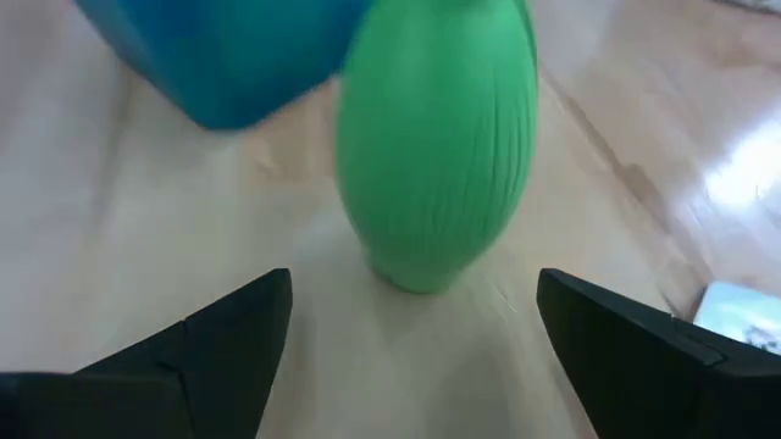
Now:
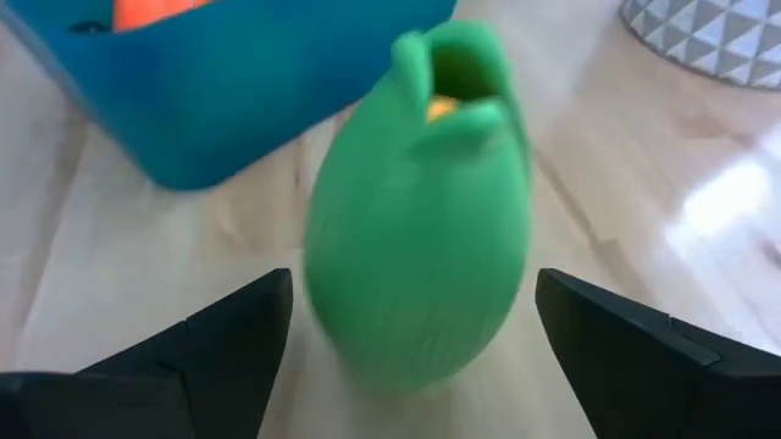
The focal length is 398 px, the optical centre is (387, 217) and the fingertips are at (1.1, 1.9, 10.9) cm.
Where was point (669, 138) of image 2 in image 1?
[701, 70]
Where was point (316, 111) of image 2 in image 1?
[339, 49]
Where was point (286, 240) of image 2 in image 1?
[319, 169]
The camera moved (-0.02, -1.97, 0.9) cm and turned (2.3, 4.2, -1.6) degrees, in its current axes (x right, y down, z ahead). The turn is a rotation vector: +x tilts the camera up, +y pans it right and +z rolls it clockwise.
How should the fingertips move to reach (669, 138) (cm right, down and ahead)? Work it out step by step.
In image 1: (701, 70)
Lens distortion: small
Without the rotation = (701, 70) rotated by (-2.3, -4.2, 1.6) degrees = (656, 103)
Shift in y = 103 - 138 = -35 px
Pixels from centre = 103 - 217 = -114 px
Depth = (focal length * move down - pixels from centre * move ahead) / shift = (398 * (-1.97) - (-114) * 0.9) / (-35) = (-784.06 - (-102.6)) / (-35) = -681.46 / (-35) = 19.5 cm
Right of the camera: about 14.0 cm
Down from the camera: about -3.9 cm
Offset = (right, down, depth) - fingertips = (14.0, -3.9, 19.5) - (1.1, 1.9, 10.9) = (12.9, -5.8, 8.6) cm
Between the fingers? no
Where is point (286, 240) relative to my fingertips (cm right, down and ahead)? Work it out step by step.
In image 1: (319, 169)
Lens distortion: small
Without the rotation = (319, 169) rotated by (-2.3, -4.2, 1.6) degrees = (290, 182)
Shift in y = 182 - 240 = -58 px
Pixels from centre = 182 - 217 = -35 px
Depth = (focal length * move down - pixels from centre * move ahead) / shift = (398 * (-1.97) - (-35) * 0.9) / (-58) = (-784.06 - (-31.5)) / (-58) = -752.56 / (-58) = 13.0 cm
Right of the camera = (x - centre x) * depth / focal length = (286 - 387) * 13.0 / 398 = -3.3 cm
Down from the camera = (y - centre y) * depth / focal length = (240 - 217) * 13.0 / 398 = 0.8 cm
Offset = (right, down, depth) - fingertips = (-3.3, 0.8, 13.0) - (1.1, 1.9, 10.9) = (-4.4, -1.1, 2.1) cm
Between the fingers? no
